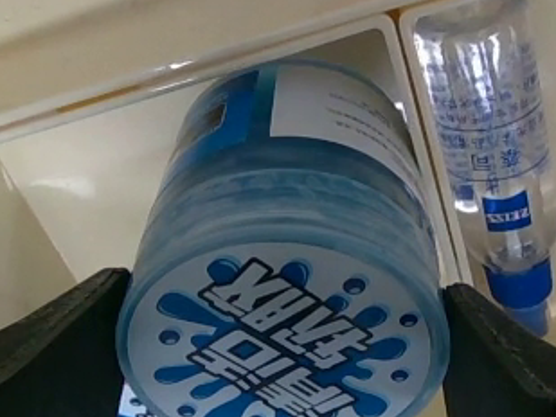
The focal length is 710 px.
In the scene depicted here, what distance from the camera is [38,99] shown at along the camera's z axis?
0.544 feet

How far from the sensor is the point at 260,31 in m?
0.154

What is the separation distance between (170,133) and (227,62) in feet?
0.301

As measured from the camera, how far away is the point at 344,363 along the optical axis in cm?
13.1

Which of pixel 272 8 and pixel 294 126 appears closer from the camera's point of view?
pixel 294 126

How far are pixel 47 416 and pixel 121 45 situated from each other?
0.116m

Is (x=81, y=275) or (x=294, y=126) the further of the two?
(x=81, y=275)

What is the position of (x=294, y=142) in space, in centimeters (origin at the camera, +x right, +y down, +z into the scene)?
(0.3, -1.3, 13.5)

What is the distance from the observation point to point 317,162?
13.1cm

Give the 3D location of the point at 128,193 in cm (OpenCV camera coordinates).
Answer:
(-5.3, -0.5, 25.7)

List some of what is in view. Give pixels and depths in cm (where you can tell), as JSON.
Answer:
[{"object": "blue-and-white rolls", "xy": [281, 297], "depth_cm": 12.2}, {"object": "little clear bottle", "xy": [492, 160]}]

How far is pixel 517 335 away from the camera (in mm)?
106

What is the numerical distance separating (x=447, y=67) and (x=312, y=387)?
0.347 feet

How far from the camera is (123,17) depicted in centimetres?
22.0

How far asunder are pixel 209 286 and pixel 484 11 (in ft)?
0.394

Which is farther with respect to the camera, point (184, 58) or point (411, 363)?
point (184, 58)

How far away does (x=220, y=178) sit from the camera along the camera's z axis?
5.11 inches

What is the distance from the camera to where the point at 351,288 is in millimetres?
120
